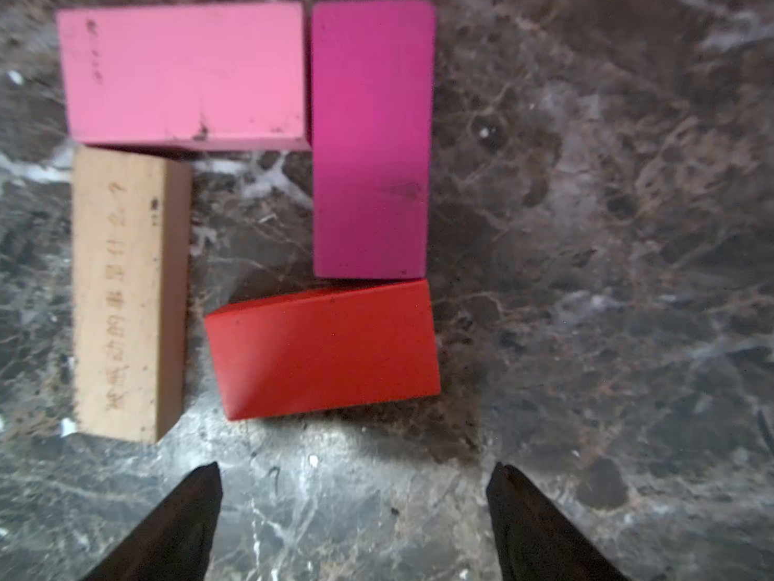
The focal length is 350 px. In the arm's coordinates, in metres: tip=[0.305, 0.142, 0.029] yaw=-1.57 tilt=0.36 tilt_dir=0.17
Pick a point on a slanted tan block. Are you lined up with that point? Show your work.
Slanted tan block: pixel (128, 189)
Going straight down, the gripper lands at: (357, 443)
Gap right in the picture ≈ -0.059 m
Gap up in the picture ≈ 0.072 m
Picture right, in the arm's axes = (cos(yaw), sin(yaw)) = (cos(-1.57), sin(-1.57)) = (0.001, -1.000)
Picture up, in the arm's axes = (-sin(yaw), cos(yaw)) = (1.000, 0.001)
Move = gap right × picture right + gap up × picture up = -0.059 × (0.001, -1.000) + 0.072 × (1.000, 0.001) = (0.072, 0.059) m
New position = tip + move = (0.305, 0.142) + (0.072, 0.059) = (0.377, 0.201) m
Length of the move = √(0.072² + 0.059²) = 0.093 m
Lined up (within 0.02 m)? 0.093 ≥ 0.02, so no
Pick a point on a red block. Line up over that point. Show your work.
Red block: pixel (326, 348)
Going straight down, the gripper lands at: (357, 443)
Gap right in the picture ≈ -0.007 m
Gap up in the picture ≈ 0.034 m
Picture right, in the arm's axes = (cos(yaw), sin(yaw)) = (cos(-1.57), sin(-1.57)) = (0.001, -1.000)
Picture up, in the arm's axes = (-sin(yaw), cos(yaw)) = (1.000, 0.001)
Move = gap right × picture right + gap up × picture up = -0.007 × (0.001, -1.000) + 0.034 × (1.000, 0.001) = (0.034, 0.007) m
New position = tip + move = (0.305, 0.142) + (0.034, 0.007) = (0.339, 0.149) m
Length of the move = √(0.034² + 0.007²) = 0.035 m
Lined up already (within 0.02 m)? 0.035 ≥ 0.02, so no
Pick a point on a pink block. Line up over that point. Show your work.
Pink block: pixel (177, 76)
Going straight down, the gripper lands at: (357, 443)
Gap right in the picture ≈ -0.043 m
Gap up in the picture ≈ 0.097 m
Picture right, in the arm's axes = (cos(yaw), sin(yaw)) = (cos(-1.57), sin(-1.57)) = (0.001, -1.000)
Picture up, in the arm's axes = (-sin(yaw), cos(yaw)) = (1.000, 0.001)
Move = gap right × picture right + gap up × picture up = -0.043 × (0.001, -1.000) + 0.097 × (1.000, 0.001) = (0.097, 0.043) m
New position = tip + move = (0.305, 0.142) + (0.097, 0.043) = (0.402, 0.185) m
Length of the move = √(0.097² + 0.043²) = 0.106 m
Lined up already (within 0.02 m)? 0.106 ≥ 0.02, so no
